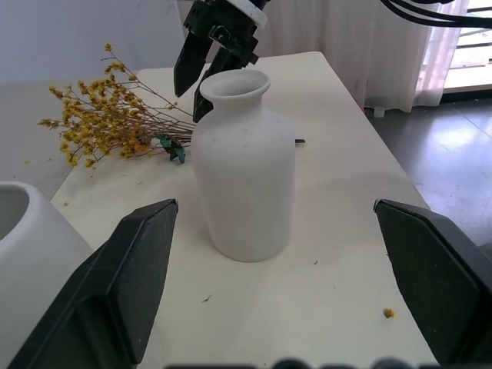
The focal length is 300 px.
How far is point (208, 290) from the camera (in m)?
0.244
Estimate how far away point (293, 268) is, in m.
0.251
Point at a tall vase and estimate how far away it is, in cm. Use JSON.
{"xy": [243, 146], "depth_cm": 20.5}
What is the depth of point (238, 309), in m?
0.229
